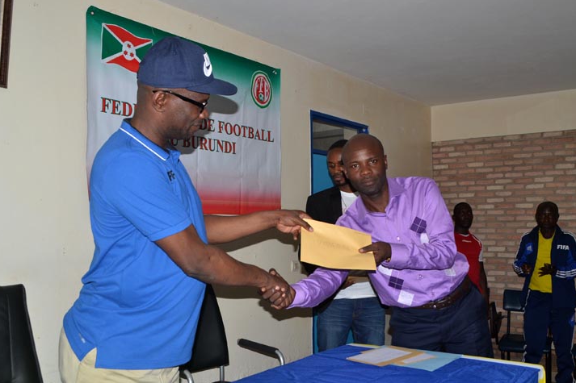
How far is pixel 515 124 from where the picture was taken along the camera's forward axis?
296 inches

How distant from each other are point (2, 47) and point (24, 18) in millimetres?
245

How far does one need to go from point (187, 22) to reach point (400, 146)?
3921 millimetres

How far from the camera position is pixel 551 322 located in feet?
19.1

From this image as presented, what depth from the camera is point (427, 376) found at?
78.0 inches

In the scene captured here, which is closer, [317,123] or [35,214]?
[35,214]

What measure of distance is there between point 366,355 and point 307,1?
279 centimetres

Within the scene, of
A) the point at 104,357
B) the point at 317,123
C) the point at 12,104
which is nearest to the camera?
the point at 104,357

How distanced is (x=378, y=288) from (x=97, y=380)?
1478mm

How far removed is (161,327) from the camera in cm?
189

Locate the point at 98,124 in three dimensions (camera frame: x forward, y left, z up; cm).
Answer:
(345, 122, 43)

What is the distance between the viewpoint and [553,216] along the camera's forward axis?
20.0 feet

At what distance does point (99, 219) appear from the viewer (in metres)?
1.89

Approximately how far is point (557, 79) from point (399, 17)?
10.6ft

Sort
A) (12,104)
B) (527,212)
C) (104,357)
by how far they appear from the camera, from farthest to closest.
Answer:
(527,212), (12,104), (104,357)

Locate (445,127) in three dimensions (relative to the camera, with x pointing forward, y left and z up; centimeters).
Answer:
(812, -243, 98)

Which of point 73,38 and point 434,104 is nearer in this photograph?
point 73,38

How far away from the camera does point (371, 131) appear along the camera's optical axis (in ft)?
21.6

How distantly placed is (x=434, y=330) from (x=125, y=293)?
154 cm

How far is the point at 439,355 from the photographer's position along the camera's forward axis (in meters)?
2.31

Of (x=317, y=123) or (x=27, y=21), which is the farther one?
(x=317, y=123)

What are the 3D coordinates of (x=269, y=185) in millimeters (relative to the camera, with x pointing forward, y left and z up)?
(4861, 169, 52)

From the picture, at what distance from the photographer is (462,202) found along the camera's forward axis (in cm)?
719
